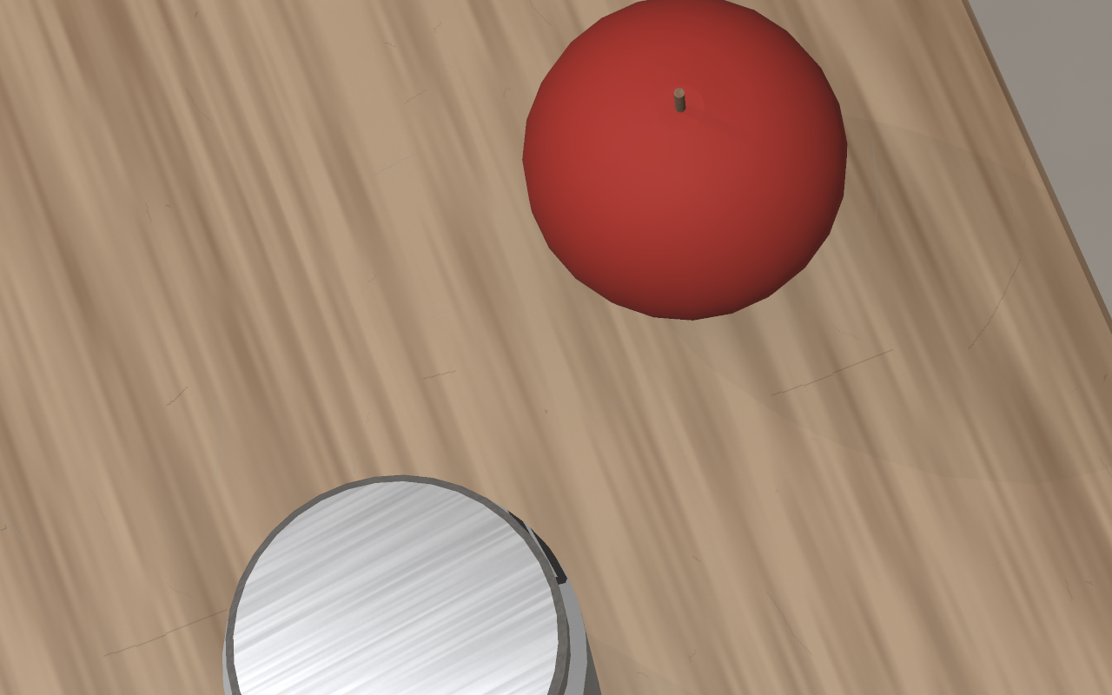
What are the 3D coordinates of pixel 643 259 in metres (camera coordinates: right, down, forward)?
(0.021, -0.021, 0.950)

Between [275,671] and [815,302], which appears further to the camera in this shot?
[815,302]

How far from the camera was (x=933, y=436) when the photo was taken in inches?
39.06

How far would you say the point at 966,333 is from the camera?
39.33 inches

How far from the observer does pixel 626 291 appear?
961mm

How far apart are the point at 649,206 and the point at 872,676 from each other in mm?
132

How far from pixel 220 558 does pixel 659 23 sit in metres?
0.17

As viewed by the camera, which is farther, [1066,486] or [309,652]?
[1066,486]

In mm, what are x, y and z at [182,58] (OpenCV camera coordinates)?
(-97, -75, 1033)

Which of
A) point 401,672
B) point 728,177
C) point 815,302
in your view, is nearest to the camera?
point 401,672

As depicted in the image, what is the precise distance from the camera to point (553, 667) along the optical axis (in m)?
0.86

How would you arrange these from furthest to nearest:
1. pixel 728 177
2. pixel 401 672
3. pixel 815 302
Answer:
1. pixel 815 302
2. pixel 728 177
3. pixel 401 672

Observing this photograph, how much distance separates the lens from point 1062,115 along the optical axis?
73.51 inches

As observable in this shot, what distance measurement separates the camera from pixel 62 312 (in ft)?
3.33

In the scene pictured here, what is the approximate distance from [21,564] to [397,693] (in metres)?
0.17

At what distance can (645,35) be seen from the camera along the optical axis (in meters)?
0.95

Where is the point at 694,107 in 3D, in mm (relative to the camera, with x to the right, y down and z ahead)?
(33, -57, 942)

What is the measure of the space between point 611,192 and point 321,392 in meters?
0.11

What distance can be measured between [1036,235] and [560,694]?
211mm

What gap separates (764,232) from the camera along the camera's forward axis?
0.95 m

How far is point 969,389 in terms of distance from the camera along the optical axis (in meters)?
0.99

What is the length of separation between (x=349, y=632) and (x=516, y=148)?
19.4 centimetres

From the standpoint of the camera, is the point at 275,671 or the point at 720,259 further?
the point at 720,259
